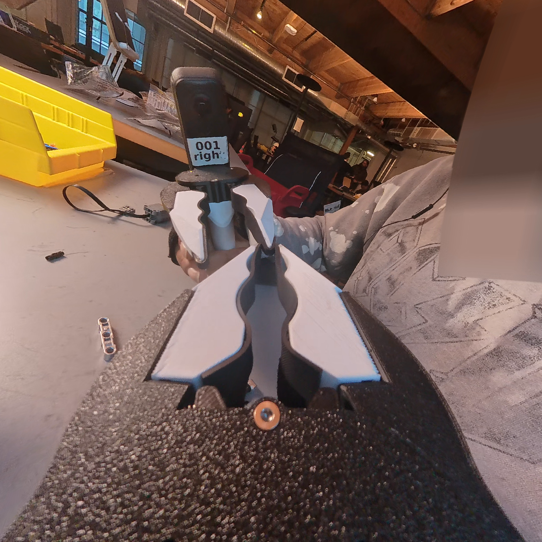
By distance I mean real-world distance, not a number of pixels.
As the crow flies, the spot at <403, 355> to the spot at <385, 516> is 41 mm.
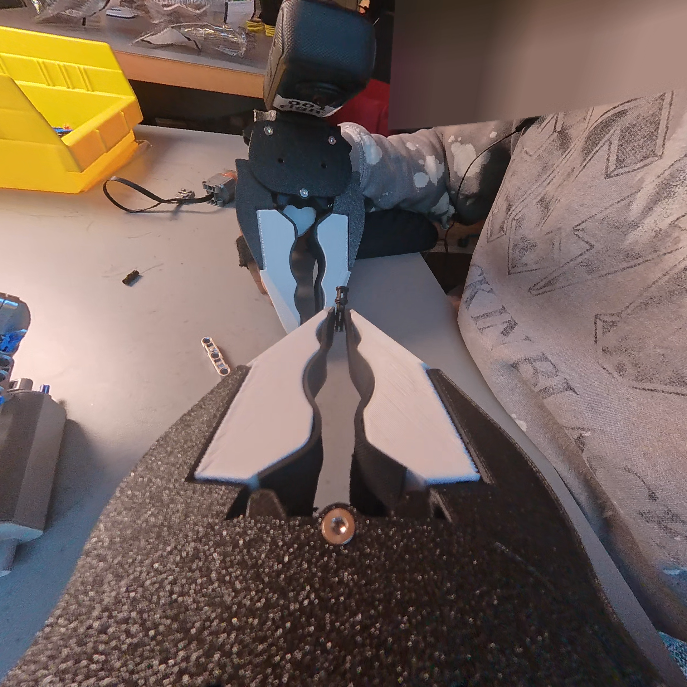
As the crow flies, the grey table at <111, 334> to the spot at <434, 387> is 237 mm.
